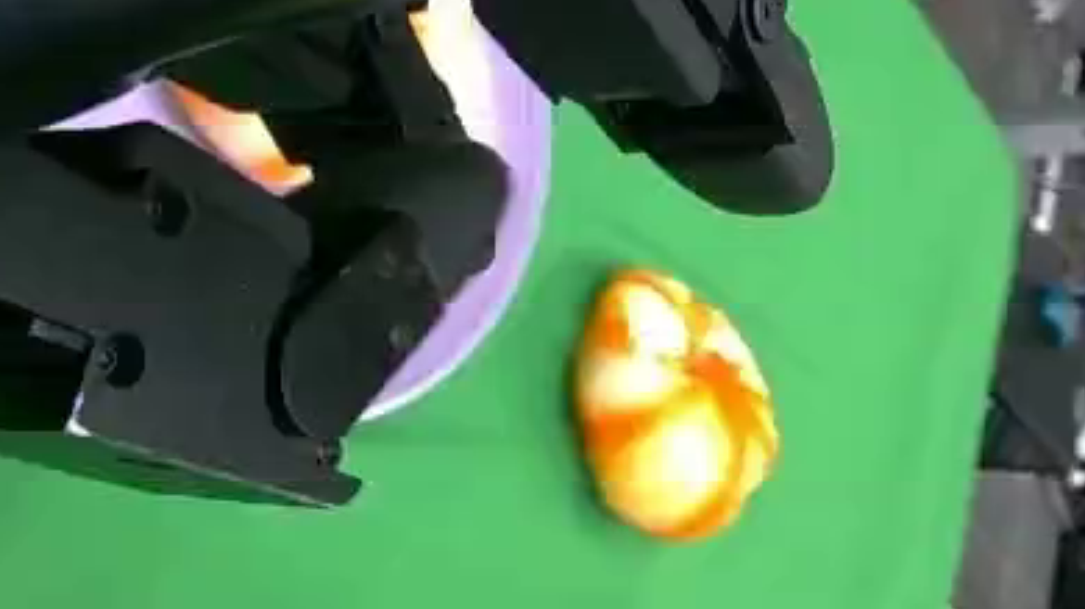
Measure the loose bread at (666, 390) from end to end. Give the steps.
Actual size: about 10.6 cm
Endpoints: (634, 269), (705, 535)
Size in pixels = sqrt((705 - 634)^2 + (535 - 269)^2) = 275 px
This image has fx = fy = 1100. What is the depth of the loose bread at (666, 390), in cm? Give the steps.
Depth = focal length * actual size / size in pixels = 1100 * 10.6 / 275 = 42.4 cm
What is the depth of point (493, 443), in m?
0.40
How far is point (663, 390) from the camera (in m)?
0.41
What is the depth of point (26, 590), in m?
0.28
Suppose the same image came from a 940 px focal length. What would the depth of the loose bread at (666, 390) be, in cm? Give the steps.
Depth = focal length * actual size / size in pixels = 940 * 10.6 / 275 = 36.2 cm
